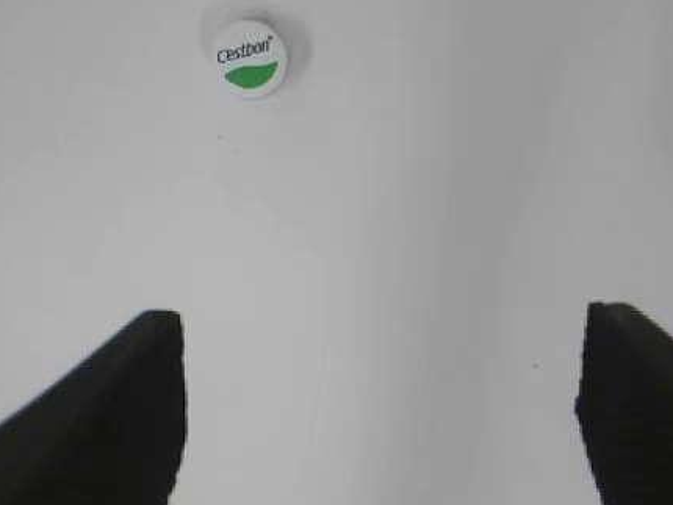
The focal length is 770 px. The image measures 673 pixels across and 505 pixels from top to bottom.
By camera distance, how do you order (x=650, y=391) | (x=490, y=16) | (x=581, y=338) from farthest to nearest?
(x=581, y=338)
(x=490, y=16)
(x=650, y=391)

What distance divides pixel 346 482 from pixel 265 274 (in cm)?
9.9

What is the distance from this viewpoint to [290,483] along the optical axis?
0.342 meters

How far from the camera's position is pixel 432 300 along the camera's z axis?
327 mm

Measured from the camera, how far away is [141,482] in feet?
0.347

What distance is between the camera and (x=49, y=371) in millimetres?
329

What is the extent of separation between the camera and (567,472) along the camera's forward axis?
34.5cm

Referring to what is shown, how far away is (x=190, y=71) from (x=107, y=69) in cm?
3.1

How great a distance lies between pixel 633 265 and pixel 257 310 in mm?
163

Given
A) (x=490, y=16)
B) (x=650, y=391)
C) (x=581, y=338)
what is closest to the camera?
(x=650, y=391)

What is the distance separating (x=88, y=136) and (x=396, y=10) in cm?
13.2

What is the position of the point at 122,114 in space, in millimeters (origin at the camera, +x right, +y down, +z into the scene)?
(-84, -55, 308)

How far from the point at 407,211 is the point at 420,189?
11 millimetres

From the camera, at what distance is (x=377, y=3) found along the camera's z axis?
0.302m

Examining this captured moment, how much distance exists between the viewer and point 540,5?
0.994 feet

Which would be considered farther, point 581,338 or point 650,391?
point 581,338

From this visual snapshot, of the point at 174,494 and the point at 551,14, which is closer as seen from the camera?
the point at 551,14

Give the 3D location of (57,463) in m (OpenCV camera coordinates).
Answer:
(-0.028, 0.021, 0.082)

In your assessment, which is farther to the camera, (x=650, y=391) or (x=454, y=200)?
(x=454, y=200)

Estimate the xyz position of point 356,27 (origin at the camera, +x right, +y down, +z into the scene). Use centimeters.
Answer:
(0.8, -9.0, 30.3)

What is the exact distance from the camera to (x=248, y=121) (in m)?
0.310

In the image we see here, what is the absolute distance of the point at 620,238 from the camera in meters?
0.324

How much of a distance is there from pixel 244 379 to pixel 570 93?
0.597 ft
